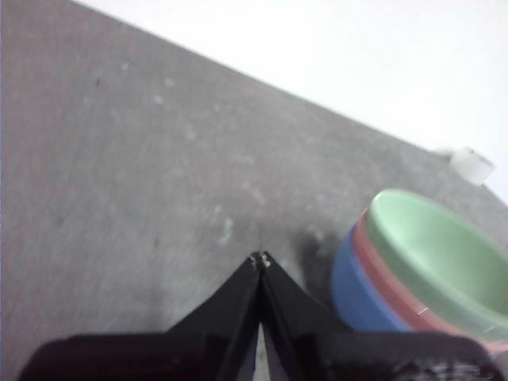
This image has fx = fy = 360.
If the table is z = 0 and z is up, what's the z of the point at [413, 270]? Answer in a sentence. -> It's 4.3 inches up.
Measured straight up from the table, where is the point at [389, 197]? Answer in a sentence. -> Its height is 4.1 inches.
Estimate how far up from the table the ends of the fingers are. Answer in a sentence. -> I'd estimate 5.4 inches.
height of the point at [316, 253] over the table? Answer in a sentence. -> It's 0.0 inches up.
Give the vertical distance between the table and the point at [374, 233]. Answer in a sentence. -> It's 3.9 inches up.
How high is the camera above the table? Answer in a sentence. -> The camera is at 8.7 inches.
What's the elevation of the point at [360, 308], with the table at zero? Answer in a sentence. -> Its height is 2.0 inches.
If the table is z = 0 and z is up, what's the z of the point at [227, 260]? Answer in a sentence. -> Its height is 0.0 inches.
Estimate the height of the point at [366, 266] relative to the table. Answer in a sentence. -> It's 3.1 inches up.
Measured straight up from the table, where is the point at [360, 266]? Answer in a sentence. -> It's 2.8 inches up.
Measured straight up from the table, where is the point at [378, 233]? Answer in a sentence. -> It's 4.0 inches up.
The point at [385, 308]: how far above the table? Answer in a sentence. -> It's 2.8 inches up.
